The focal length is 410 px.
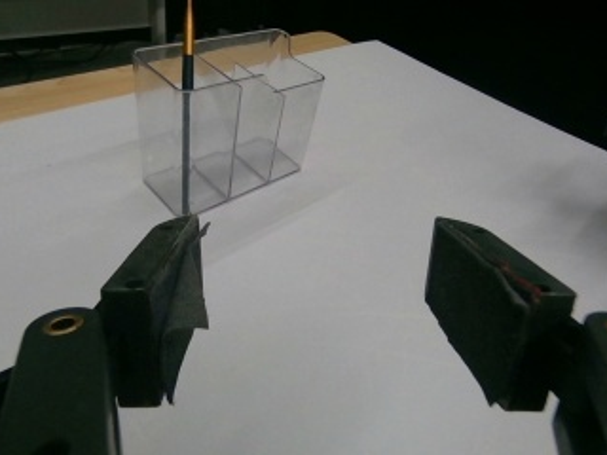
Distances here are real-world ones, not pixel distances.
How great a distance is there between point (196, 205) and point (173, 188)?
21 mm

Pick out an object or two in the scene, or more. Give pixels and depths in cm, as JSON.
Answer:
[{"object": "organizer", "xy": [234, 118], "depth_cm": 26.2}, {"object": "pencil", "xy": [186, 114], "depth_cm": 23.5}]

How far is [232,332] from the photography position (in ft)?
0.776

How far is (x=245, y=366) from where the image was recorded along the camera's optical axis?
22.4 cm

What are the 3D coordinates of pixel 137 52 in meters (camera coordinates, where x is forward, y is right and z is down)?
(0.252, -0.105, -0.112)

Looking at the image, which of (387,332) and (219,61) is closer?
(387,332)

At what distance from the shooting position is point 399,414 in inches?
8.86

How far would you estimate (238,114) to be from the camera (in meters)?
0.262

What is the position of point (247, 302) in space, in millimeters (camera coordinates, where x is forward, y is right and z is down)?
(254, -35, 47)

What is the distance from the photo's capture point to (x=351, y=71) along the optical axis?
0.552m

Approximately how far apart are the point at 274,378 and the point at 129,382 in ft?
0.528

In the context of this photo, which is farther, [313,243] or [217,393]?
[313,243]

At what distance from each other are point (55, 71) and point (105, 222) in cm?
182.4

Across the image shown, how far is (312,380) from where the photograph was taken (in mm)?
227

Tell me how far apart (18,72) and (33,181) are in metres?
1.774

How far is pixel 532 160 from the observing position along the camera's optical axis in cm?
46.9

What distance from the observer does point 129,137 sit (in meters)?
0.352

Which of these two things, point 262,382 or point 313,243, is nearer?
point 262,382
